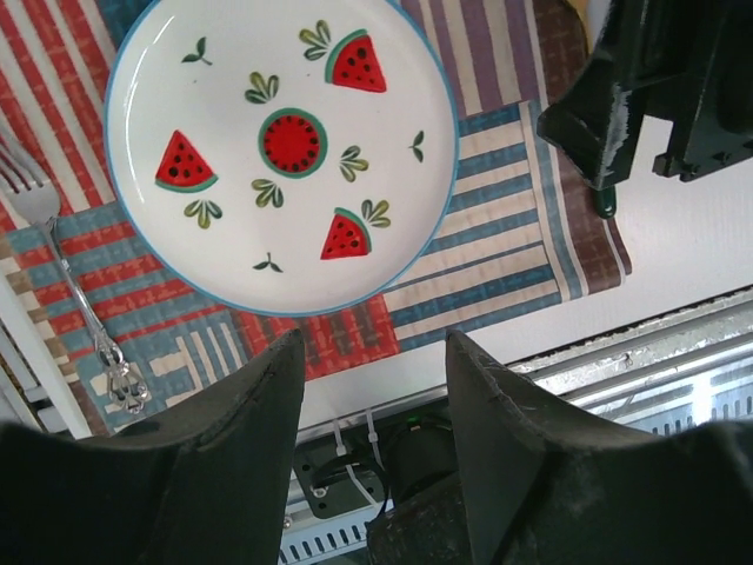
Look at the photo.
1. Starting at the middle of the photo, does the path to the silver fork at (25, 181) head towards or away from the left border?
Towards
2. Which border of the image, left or right, is nearer to the silver fork at (25, 181)?
Left
